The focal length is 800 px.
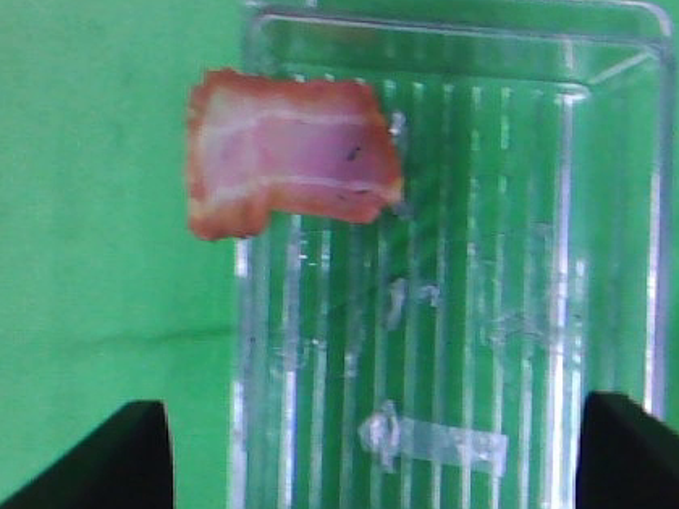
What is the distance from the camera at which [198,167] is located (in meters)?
0.188

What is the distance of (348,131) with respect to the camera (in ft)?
0.925

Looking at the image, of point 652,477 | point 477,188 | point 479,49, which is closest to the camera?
point 652,477

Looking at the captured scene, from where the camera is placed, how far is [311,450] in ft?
0.948

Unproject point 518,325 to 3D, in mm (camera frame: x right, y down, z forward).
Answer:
(66, 26, 294)

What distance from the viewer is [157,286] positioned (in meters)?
0.284

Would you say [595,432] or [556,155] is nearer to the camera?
[595,432]

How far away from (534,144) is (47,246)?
0.177 m

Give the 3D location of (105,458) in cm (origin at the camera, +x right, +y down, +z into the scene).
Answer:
(-2.8, 2.5, 9.8)

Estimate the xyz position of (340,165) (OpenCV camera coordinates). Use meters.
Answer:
(0.000, -0.032, 0.283)

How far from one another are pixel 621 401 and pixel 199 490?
0.681ft

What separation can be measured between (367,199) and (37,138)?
0.115m

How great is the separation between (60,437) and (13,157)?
98 mm

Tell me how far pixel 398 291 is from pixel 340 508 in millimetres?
81

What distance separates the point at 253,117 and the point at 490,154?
0.334ft

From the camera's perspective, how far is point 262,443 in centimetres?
28.8

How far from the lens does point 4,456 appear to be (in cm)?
28.4

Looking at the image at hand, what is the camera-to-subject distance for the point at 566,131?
0.956 ft

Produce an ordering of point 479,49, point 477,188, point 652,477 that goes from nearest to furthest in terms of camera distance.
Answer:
point 652,477, point 479,49, point 477,188

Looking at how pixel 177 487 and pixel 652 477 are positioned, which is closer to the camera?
pixel 652 477

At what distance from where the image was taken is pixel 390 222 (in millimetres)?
289

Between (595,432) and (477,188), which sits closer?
(595,432)

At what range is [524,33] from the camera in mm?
258
